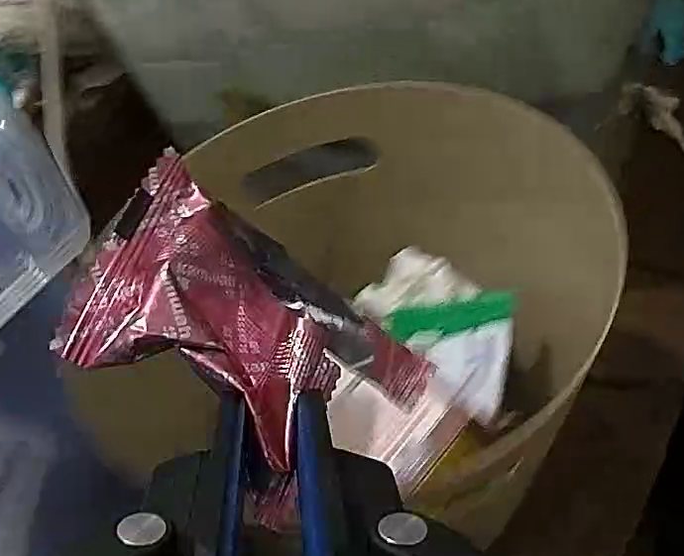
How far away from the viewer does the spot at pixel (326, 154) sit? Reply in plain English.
Looking through the camera, the spot at pixel (326, 154) is about 30 cm away.
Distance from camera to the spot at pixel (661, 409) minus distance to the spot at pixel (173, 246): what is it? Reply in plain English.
Relative to the spot at pixel (173, 246), the spot at pixel (661, 409) is further back by 22 cm.
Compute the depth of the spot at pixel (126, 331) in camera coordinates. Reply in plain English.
From the lens, the spot at pixel (126, 331) is about 12 cm away.
